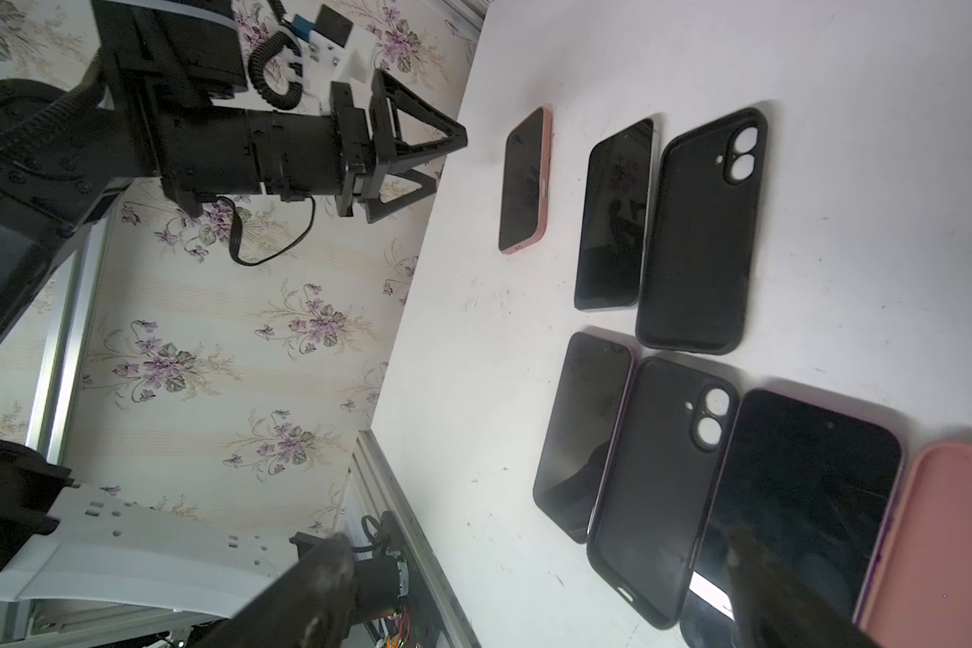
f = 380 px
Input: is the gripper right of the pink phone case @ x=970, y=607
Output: no
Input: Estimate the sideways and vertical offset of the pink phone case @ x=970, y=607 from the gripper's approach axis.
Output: It's 17.4 cm right and 7.0 cm down.
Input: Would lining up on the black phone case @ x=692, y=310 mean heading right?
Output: yes
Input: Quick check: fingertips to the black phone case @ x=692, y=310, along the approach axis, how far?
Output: Something like 17.8 cm.
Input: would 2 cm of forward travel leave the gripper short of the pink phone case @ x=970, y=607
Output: yes
